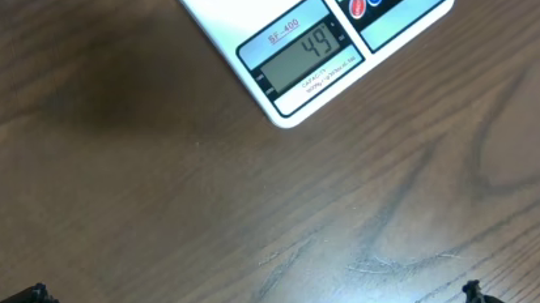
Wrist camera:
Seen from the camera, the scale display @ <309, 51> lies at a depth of 27.8cm.
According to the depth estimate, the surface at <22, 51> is 28.5cm from the camera.
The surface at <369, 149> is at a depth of 29.2cm.
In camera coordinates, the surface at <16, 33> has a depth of 28.6cm.
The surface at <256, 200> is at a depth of 28.5cm.
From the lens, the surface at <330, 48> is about 28.0cm away.
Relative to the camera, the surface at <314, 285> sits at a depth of 28.2cm.
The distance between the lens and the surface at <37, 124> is 28.2cm.
